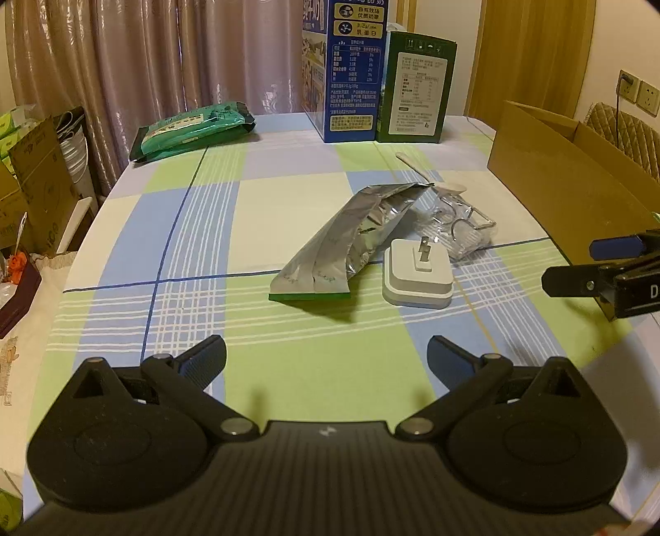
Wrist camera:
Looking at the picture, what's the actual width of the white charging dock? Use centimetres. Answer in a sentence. I'd put it at 6.1 centimetres.
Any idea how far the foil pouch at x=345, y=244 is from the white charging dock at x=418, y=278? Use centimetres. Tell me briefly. Straight line: 6.9 centimetres.
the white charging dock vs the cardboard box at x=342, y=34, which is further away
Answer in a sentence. The cardboard box is deeper.
